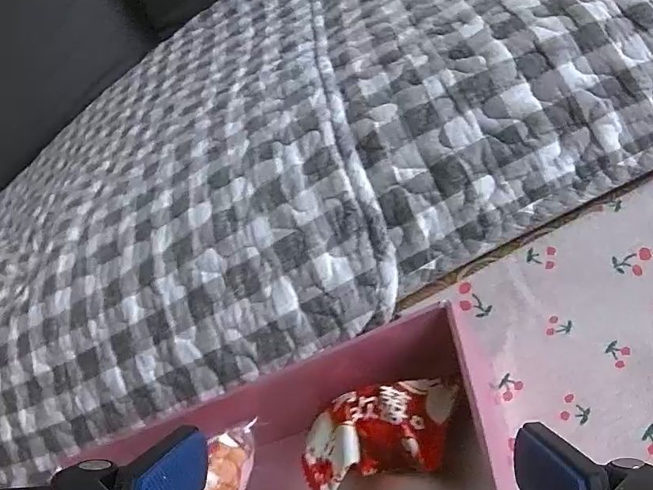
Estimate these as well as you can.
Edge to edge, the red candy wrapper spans 3.4 cm.
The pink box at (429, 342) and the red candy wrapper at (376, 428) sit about 4.0 cm from each other.
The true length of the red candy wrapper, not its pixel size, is 6.3 cm.
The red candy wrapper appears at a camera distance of 22.5 cm.
